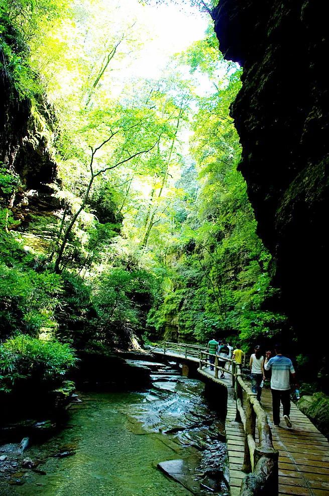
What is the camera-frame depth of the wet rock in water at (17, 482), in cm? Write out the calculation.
Opposite edges: (9, 482), (24, 482)
Real size across the line of sight ≈ 28.4 cm
Size in the image = 24 − 9 = 15 px
Focal length ≈ 270 px
Depth = focal length × real size / size in the image = 270 × 28.4 / 15 = 511.2 cm
